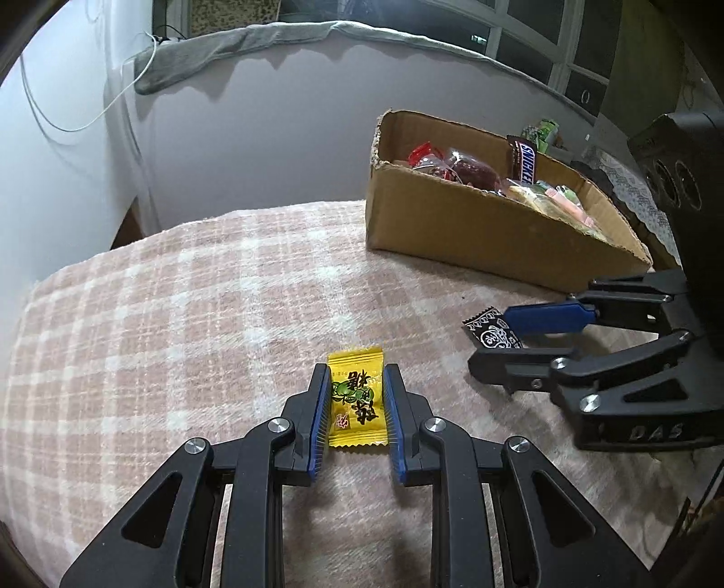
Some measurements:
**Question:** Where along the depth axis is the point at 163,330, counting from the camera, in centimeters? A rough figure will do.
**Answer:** The camera is 13 centimeters from the point at 163,330.

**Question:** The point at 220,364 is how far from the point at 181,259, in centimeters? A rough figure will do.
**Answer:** Straight line: 9 centimeters.

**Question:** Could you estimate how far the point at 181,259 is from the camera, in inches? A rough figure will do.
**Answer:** Roughly 7 inches from the viewpoint.

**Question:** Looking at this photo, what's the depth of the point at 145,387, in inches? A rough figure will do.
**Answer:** That's 4 inches.

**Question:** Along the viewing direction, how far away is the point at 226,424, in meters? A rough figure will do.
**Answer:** Its depth is about 0.11 meters.

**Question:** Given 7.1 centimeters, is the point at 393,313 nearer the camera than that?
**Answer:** nope

